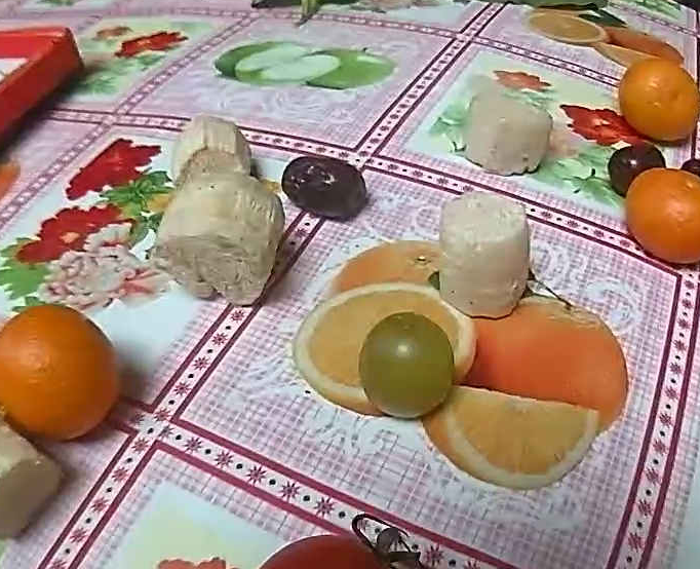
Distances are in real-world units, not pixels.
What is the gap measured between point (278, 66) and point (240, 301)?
0.498 feet

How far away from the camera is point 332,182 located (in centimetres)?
19.5

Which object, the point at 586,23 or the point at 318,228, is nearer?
the point at 318,228

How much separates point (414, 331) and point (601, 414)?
55mm

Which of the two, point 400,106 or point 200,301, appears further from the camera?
point 400,106

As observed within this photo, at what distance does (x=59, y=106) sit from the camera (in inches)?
11.33

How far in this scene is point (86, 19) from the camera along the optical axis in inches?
14.90

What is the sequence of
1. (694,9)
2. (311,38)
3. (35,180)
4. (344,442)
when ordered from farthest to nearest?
(694,9)
(311,38)
(35,180)
(344,442)

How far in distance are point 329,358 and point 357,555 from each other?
2.77 inches

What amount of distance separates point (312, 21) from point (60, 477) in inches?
10.74

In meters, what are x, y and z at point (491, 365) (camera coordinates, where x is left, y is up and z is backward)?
(-0.037, -0.020, -0.164)

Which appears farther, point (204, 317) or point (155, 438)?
point (204, 317)

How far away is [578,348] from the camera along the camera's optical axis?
16.7 cm

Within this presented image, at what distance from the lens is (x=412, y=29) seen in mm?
310

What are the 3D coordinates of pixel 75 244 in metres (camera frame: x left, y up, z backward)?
(0.095, 0.018, -0.207)

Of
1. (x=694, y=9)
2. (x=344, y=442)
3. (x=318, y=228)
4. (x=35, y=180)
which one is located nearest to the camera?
(x=344, y=442)

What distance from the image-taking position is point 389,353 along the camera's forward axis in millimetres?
143

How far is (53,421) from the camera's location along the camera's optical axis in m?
0.14

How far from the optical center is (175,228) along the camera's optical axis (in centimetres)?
16.5

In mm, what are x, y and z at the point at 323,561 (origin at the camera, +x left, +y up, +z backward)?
(4, -47, -100)

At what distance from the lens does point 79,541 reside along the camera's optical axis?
0.13 metres

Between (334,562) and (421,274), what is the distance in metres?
0.10

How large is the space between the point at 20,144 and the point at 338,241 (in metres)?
0.17
